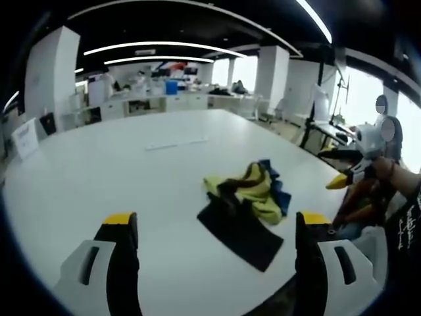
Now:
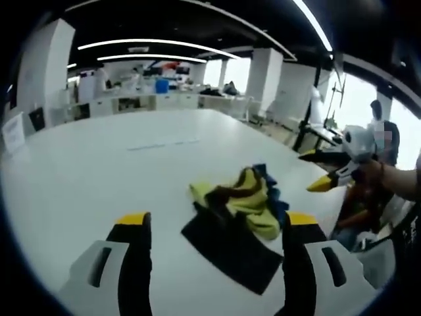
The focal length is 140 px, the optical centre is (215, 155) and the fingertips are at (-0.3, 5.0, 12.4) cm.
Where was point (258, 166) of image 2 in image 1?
[264, 162]
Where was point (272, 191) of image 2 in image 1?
[275, 183]
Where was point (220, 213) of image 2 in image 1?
[230, 200]
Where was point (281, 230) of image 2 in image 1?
[284, 219]
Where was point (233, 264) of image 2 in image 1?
[240, 244]
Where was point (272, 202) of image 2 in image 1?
[275, 192]
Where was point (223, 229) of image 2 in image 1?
[233, 215]
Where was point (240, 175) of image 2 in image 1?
[247, 169]
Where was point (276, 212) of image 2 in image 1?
[278, 200]
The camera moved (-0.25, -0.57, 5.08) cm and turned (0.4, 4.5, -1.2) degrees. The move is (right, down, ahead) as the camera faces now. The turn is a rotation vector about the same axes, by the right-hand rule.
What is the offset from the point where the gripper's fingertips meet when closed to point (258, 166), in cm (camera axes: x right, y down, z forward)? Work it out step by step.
In image 1: (264, 162)
Lens distortion: small
With the camera's turn undone = (264, 162) rotated by (-0.4, -4.5, 1.2) degrees = (252, 164)
Disparity in x = 252 - 258 = -6 px, too small to triangulate
Depth ≈ 34.5 cm
Right of the camera ≈ 11.0 cm
Down from the camera ≈ 2.8 cm
From the fingertips = (right, down, depth) - fingertips = (11.0, 2.8, 34.5) - (-0.3, 5.0, 12.4) = (11.3, -2.2, 22.1) cm
Would closing now pinch that exact spot? no
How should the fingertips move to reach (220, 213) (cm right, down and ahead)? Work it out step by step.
In image 1: (230, 200)
Lens distortion: too large to triangulate
Depth ≈ 23.6 cm
Right of the camera ≈ 0.9 cm
Down from the camera ≈ 10.2 cm
From the fingertips = (right, down, depth) - fingertips = (0.9, 10.2, 23.6) - (-0.3, 5.0, 12.4) = (1.2, 5.2, 11.2) cm
Would closing now pinch that exact spot? no
